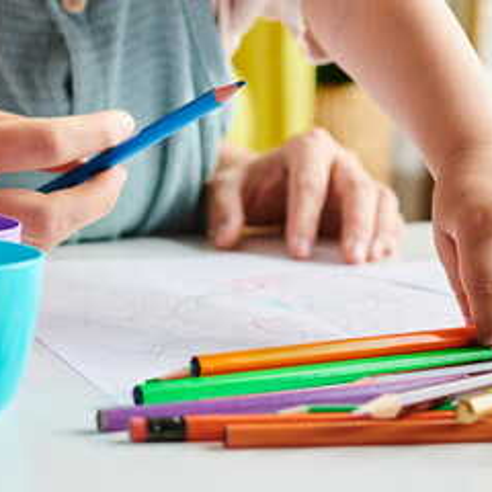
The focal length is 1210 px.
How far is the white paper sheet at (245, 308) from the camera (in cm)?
69.7
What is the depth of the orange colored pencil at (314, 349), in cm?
54.4
